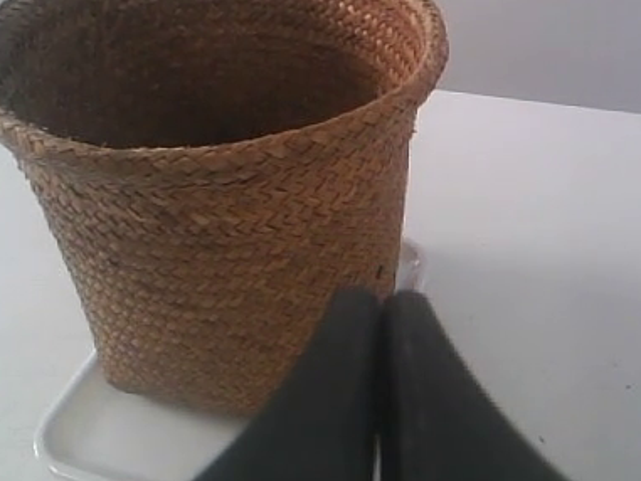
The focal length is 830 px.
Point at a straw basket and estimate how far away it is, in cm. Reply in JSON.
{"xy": [206, 170], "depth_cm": 36.3}
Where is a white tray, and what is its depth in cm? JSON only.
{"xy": [98, 446], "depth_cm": 51.1}
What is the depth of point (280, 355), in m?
0.479
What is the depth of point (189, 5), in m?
0.588
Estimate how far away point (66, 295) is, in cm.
62.0
